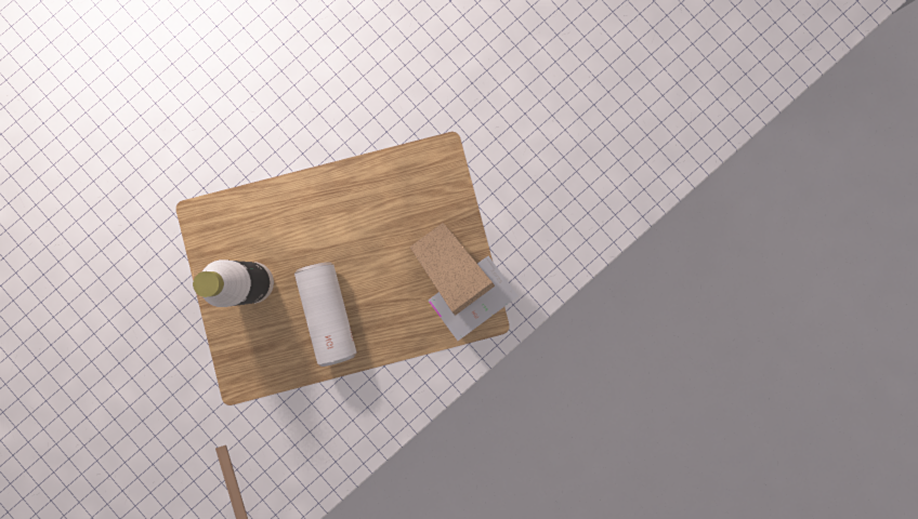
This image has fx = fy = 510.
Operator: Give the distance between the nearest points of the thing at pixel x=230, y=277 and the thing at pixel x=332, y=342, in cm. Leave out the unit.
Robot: 4
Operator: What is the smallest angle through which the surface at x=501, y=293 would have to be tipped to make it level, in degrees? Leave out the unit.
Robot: 0
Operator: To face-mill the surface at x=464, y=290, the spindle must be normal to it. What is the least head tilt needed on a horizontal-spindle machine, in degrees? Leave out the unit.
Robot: 40
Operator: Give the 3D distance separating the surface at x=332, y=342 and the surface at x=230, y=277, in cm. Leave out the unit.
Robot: 15
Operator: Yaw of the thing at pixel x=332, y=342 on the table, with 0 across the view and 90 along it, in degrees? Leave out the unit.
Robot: 75
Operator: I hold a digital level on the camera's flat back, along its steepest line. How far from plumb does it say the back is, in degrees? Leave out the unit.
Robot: 88
